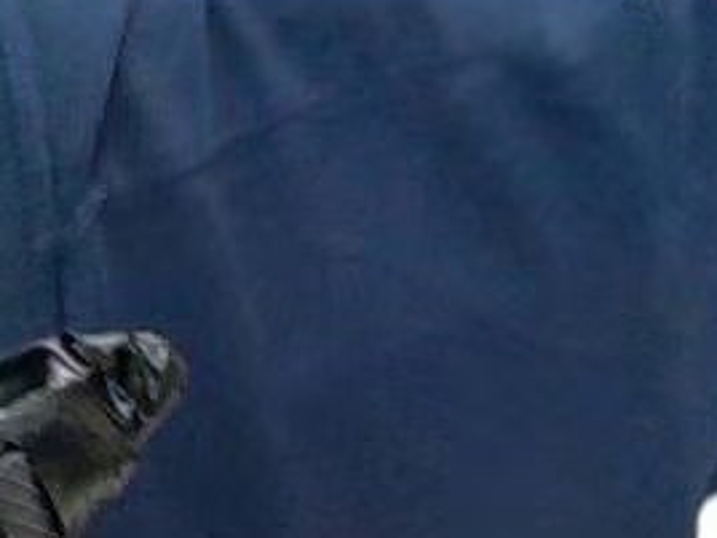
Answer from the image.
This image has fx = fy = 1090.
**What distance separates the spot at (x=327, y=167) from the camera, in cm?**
19.1 cm.

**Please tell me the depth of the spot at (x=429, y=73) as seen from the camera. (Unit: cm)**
19.7 cm.

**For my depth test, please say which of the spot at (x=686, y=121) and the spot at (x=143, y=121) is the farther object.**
The spot at (x=686, y=121).

